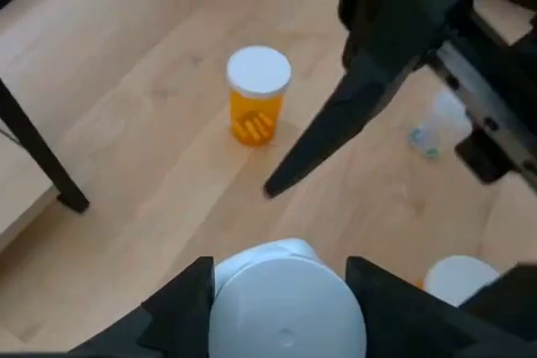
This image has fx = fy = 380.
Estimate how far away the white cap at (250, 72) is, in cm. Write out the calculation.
True size ≈ 4.4 cm
Endpoints: (228, 72), (291, 72)
Size in pixels = 291 - 228 = 63 px
Depth = focal length · true size / size in pixels = 380 · 4.4 / 63 = 26.5 cm
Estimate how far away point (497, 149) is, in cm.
13.2
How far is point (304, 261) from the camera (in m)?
0.090
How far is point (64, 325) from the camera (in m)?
0.245
